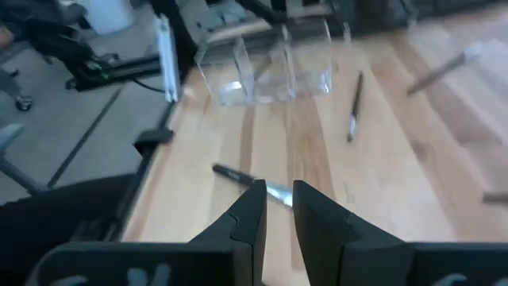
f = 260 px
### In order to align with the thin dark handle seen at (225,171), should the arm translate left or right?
From what I can see, left.

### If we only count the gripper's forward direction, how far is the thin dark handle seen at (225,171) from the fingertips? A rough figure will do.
Approx. 18 cm.

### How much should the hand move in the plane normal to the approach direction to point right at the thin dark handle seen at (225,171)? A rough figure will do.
It's 5 cm to the left and 8 cm down.

